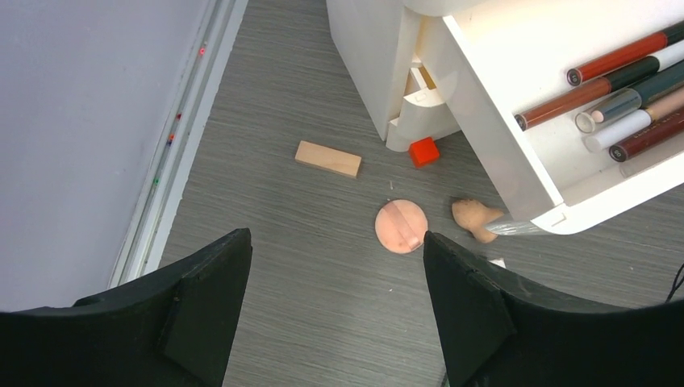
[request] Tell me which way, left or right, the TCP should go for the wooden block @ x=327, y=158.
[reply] left
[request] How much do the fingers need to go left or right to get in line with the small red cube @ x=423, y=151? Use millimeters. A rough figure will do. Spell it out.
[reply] right ninety-four millimetres
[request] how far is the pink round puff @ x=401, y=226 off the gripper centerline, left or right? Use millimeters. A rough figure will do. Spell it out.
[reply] right sixty-nine millimetres
